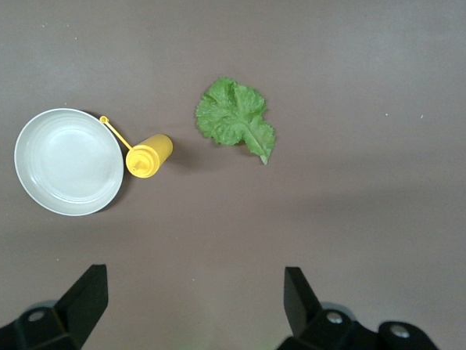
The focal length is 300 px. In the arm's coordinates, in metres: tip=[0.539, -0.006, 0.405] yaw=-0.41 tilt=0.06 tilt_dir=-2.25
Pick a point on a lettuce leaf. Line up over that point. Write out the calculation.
Lettuce leaf: at (231, 107)
Going straight down, the gripper lands at: (213, 158)
Offset right in the image ≈ 0.031 m
Offset up in the image ≈ 0.092 m
Image right, in the arm's axes = (cos(yaw), sin(yaw)) = (cos(-0.41), sin(-0.41)) = (0.917, -0.399)
Image up, in the arm's axes = (-sin(yaw), cos(yaw)) = (0.399, 0.917)
Move = offset right × image right + offset up × image up = 0.031 × (0.917, -0.399) + 0.092 × (0.399, 0.917) = (0.065, 0.072) m
New position = tip + move = (0.539, -0.006) + (0.065, 0.072) = (0.604, 0.066) m
Length of the move = √(0.065² + 0.072²) = 0.097 m
Lined up before the move (within 0.02 m)? 0.097 ≥ 0.02, so no
